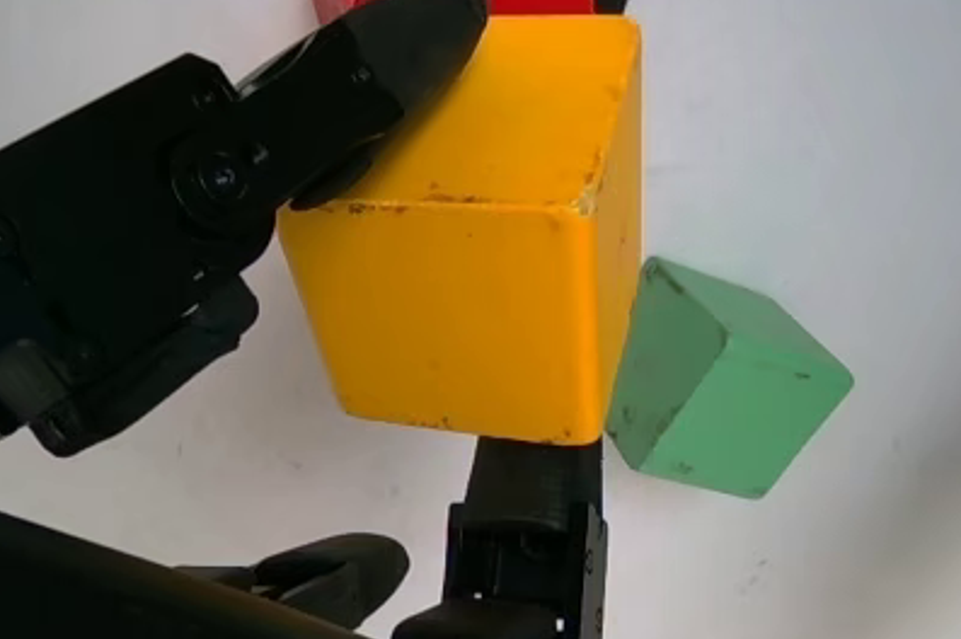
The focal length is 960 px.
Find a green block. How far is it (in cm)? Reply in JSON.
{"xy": [724, 383], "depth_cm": 25.3}
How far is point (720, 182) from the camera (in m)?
0.272
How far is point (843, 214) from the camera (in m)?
0.288
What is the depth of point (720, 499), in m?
0.356
